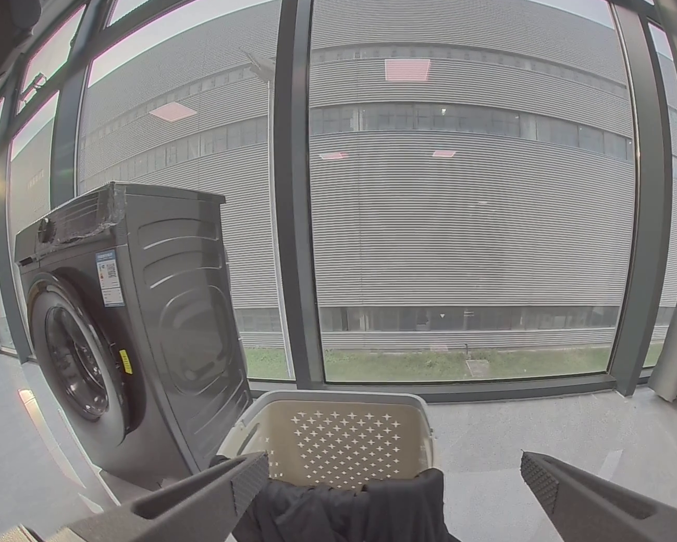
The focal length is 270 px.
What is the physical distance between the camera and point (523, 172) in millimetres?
881

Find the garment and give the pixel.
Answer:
(345, 533)

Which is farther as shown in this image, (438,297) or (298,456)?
(438,297)

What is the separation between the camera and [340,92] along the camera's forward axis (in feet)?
3.174

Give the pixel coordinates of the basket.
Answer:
(345,433)

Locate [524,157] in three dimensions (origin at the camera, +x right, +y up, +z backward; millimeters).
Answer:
(686, 467, -871)

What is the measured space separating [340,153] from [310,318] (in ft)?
2.089

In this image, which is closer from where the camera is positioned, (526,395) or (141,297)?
(141,297)

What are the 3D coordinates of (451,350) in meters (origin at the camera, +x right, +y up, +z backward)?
(0.468, -0.328, -1.033)

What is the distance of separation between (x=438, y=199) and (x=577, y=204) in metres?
0.600

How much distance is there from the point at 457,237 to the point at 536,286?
40.0 centimetres

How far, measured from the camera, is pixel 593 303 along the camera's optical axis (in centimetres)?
87.4

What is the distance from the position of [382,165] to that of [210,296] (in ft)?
2.396

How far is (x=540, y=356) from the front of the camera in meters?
0.954

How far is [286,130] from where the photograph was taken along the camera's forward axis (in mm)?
878

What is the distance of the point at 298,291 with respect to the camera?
94.9 centimetres

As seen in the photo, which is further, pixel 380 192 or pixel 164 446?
pixel 380 192

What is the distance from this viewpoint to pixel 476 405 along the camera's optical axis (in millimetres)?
932

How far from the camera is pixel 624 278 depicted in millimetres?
823
